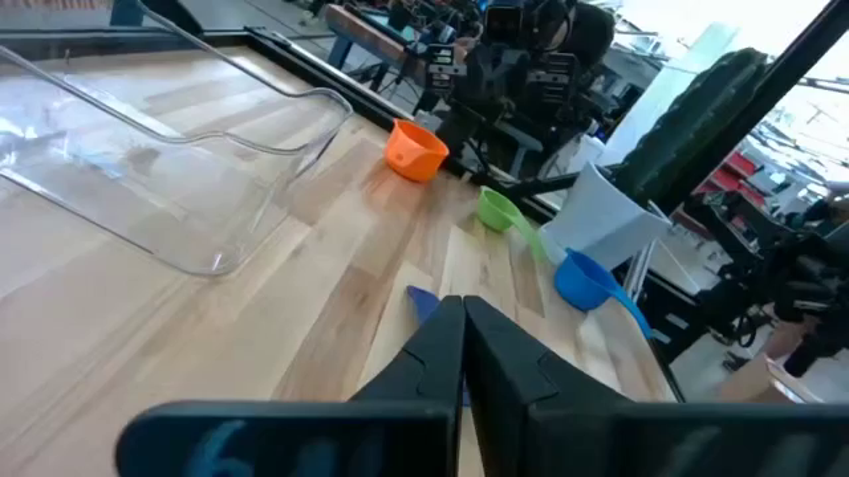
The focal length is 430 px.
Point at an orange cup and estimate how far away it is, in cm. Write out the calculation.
Location: (417, 151)
Edges: (389, 139), (438, 165)
Apparent span = √((438 − 389)² + (165 − 139)²) = 55 px
Real span ≈ 7.5 cm
Depth = focal length × real span / apparent span = 430 × 7.5 / 55 = 58.6 cm
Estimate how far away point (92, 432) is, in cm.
18.1
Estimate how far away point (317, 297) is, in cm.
31.9
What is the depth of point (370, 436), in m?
0.04
